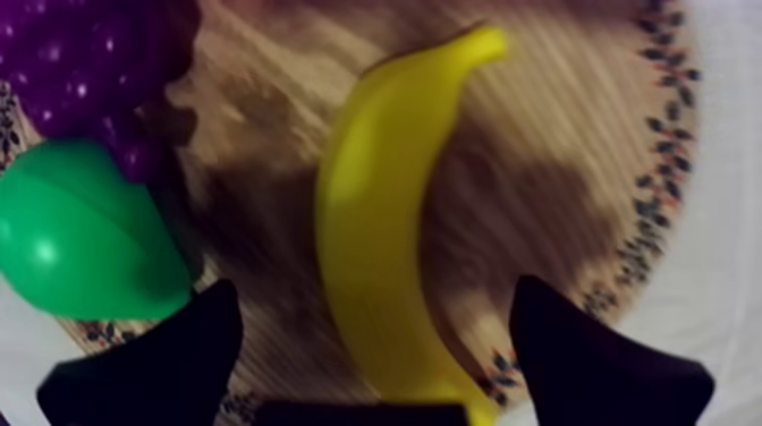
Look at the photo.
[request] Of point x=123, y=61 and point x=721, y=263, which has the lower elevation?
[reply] point x=721, y=263
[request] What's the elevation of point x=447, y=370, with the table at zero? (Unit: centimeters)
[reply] about 3.2 cm
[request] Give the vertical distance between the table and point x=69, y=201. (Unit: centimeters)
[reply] about 5.2 cm
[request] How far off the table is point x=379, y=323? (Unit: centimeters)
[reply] about 3.5 cm
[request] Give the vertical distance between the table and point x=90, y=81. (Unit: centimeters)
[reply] about 4.1 cm
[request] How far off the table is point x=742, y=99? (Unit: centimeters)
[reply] about 0.0 cm
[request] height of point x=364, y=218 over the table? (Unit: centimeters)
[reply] about 3.3 cm
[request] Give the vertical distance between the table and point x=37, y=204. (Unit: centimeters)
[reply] about 5.6 cm
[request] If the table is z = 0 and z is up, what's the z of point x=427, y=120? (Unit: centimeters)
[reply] about 2.5 cm
